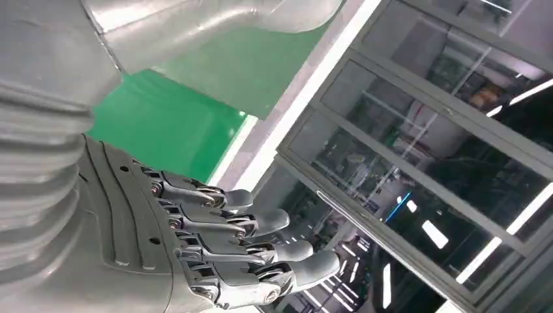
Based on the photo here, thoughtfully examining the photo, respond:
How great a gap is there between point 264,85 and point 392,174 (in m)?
2.108

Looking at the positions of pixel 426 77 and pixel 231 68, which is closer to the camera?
pixel 231 68

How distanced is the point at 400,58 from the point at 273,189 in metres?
1.658

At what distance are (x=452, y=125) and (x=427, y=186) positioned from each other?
0.542 meters

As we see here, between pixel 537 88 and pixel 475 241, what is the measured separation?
4.097 ft

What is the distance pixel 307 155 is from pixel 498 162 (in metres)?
1.526

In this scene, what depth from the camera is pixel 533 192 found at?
2.065 m

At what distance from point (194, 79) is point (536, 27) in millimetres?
2773

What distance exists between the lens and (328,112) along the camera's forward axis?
2614 mm

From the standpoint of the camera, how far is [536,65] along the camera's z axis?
2.089 metres

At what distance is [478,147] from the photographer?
221.6 cm

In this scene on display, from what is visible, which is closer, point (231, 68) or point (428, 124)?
point (231, 68)

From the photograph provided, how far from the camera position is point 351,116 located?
259.3 cm

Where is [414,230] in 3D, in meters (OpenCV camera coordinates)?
(1.156, 0.611, 2.370)

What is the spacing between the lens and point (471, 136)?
2240 mm

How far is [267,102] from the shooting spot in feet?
2.272

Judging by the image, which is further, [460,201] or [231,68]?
[460,201]

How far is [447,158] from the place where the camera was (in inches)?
90.64

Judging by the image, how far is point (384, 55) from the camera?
98.70 inches

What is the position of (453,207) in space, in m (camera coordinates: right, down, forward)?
(1.425, 0.401, 2.266)

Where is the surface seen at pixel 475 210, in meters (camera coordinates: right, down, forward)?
(1.559, 0.410, 2.199)
